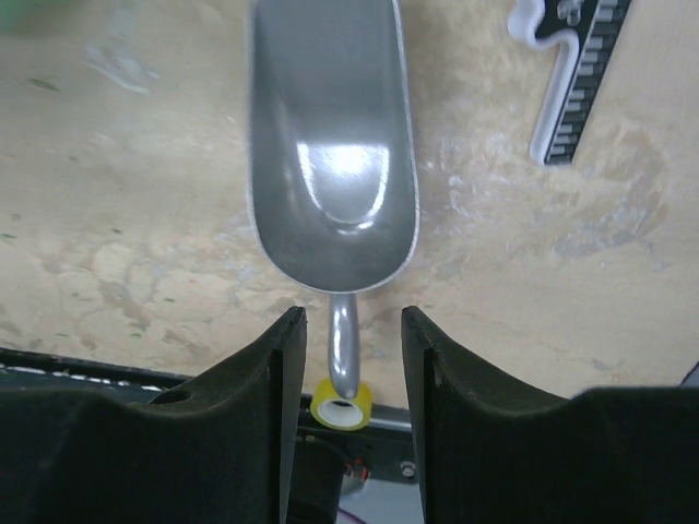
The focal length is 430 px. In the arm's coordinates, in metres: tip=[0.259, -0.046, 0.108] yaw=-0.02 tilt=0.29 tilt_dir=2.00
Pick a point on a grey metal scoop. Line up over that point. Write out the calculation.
Grey metal scoop: pixel (333, 195)
Where the gripper would land: (378, 184)
Offset right in the picture ~ -0.025 m
Offset up in the picture ~ -0.008 m
Picture right, in the arm's axes = (cos(yaw), sin(yaw)) = (cos(-0.02), sin(-0.02)) = (1.000, -0.020)
Picture up, in the arm's axes = (-sin(yaw), cos(yaw)) = (0.020, 1.000)
Move = offset right * picture right + offset up * picture up = -0.025 * (1.000, -0.020) + (-0.008) * (0.020, 1.000) = (-0.025, -0.007) m
Goal = tip + move = (0.259, -0.046) + (-0.025, -0.007) = (0.234, -0.053) m
Distance to move = sqrt((-0.025)**2 + (-0.007)**2) = 0.026 m
Lined up to begin with (within 0.02 m)? 0.026 >= 0.02, so no
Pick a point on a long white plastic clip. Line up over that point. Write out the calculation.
Long white plastic clip: pixel (585, 26)
Where the gripper would land: (378, 184)
Offset right in the picture ~ 0.081 m
Offset up in the picture ~ 0.078 m
Picture right, in the arm's axes = (cos(yaw), sin(yaw)) = (cos(-0.02), sin(-0.02)) = (1.000, -0.020)
Picture up, in the arm's axes = (-sin(yaw), cos(yaw)) = (0.020, 1.000)
Move = offset right * picture right + offset up * picture up = 0.081 * (1.000, -0.020) + 0.078 * (0.020, 1.000) = (0.083, 0.076) m
Goal = tip + move = (0.259, -0.046) + (0.083, 0.076) = (0.342, 0.030) m
Distance to move = sqrt(0.083**2 + 0.076**2) = 0.113 m
Lined up to begin with (within 0.02 m)? 0.113 >= 0.02, so no
